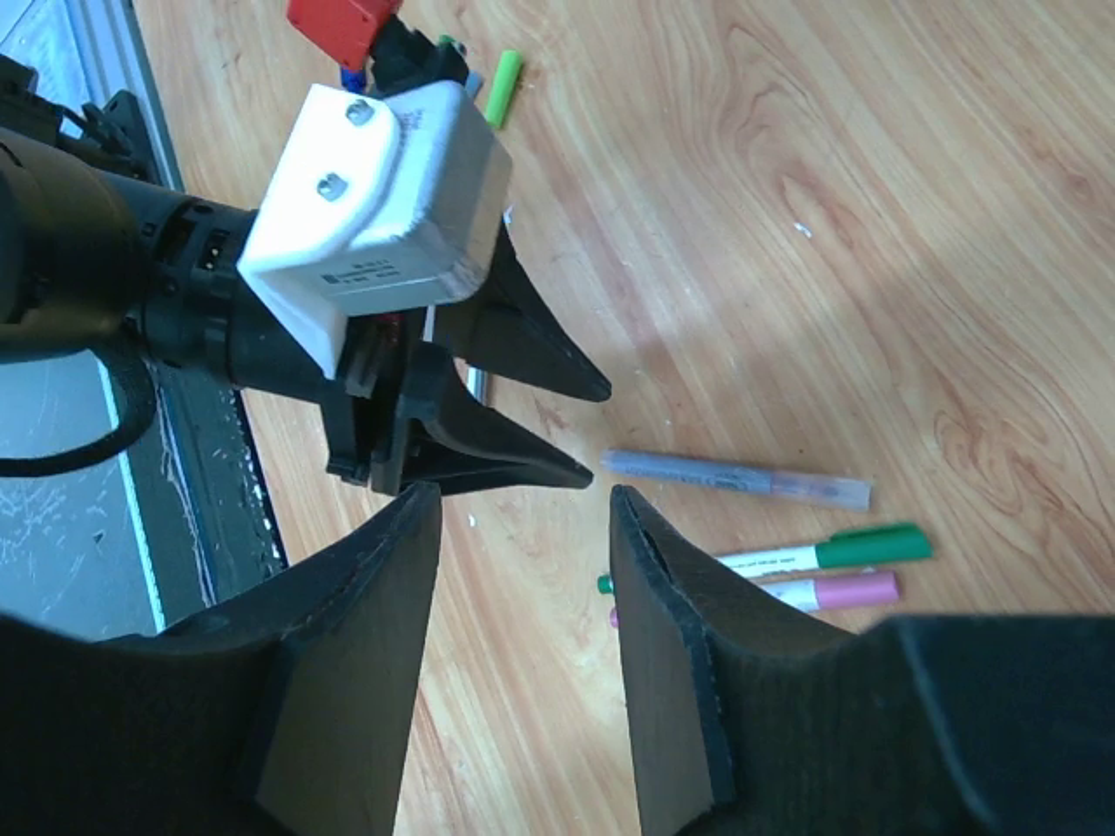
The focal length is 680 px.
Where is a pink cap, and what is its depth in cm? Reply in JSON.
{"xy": [873, 587], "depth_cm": 26.4}
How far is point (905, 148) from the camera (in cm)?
28.7
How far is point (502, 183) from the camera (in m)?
0.152
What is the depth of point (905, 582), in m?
0.269
